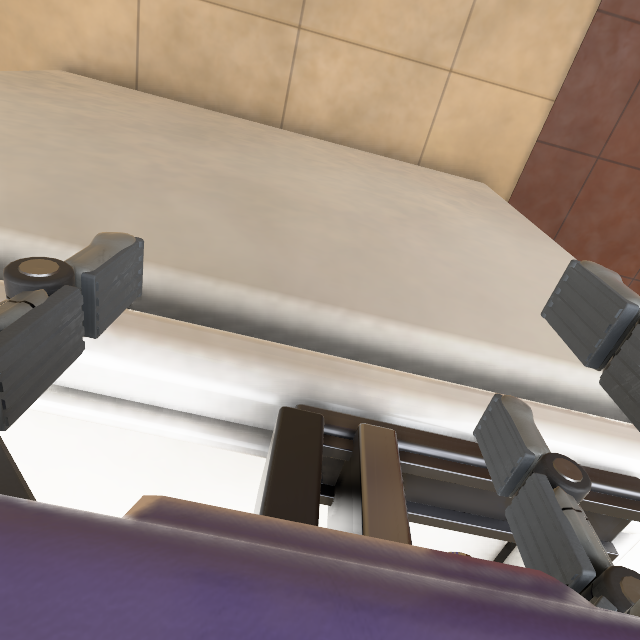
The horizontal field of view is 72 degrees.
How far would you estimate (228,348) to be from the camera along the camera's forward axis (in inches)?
9.50

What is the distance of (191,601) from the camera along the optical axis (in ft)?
0.09

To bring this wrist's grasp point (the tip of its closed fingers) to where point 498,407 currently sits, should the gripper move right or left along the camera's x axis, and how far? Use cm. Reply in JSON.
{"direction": "right", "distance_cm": 5.8}

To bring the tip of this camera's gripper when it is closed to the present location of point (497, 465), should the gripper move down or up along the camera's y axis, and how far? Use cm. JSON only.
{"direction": "down", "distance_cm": 5.1}

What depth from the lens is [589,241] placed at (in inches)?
41.71

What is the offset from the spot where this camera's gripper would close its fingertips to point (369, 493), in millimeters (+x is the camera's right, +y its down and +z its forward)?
(15, 74, 34)

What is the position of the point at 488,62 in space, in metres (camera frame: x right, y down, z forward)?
(0.343, -0.525, 0.890)

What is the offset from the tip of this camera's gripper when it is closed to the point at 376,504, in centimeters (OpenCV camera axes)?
(1.8, 7.7, 3.0)

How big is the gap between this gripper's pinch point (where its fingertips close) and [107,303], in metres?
0.07

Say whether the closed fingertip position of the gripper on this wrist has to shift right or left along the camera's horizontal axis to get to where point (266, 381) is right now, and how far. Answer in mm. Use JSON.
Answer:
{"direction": "left", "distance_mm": 34}

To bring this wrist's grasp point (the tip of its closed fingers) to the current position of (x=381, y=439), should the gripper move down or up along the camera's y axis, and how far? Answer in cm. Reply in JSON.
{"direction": "down", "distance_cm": 6.0}

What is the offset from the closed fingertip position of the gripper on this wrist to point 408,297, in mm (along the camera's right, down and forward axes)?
(67, -16, 210)

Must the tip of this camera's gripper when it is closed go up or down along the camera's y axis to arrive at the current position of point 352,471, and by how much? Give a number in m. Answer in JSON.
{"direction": "down", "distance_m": 0.074}

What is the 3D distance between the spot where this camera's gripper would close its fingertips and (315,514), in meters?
0.08

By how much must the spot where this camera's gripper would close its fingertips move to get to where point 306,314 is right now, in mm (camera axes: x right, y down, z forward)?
(-15, -1, 158)

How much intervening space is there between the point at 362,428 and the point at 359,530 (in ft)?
0.17

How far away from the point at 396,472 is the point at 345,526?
0.03m

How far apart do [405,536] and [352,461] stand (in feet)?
0.16

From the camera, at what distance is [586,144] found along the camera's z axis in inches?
37.50

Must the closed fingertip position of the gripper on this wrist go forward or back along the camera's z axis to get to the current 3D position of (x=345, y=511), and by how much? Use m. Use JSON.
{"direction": "forward", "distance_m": 0.054}
